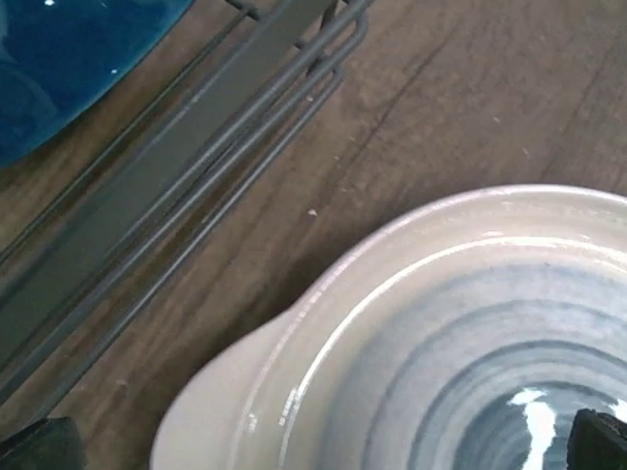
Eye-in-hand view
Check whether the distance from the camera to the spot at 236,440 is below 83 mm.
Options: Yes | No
No
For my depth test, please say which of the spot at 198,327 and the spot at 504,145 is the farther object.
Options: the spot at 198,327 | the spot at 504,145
the spot at 504,145
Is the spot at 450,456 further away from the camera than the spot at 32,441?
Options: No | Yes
Yes
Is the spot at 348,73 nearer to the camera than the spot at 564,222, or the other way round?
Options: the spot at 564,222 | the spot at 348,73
the spot at 564,222
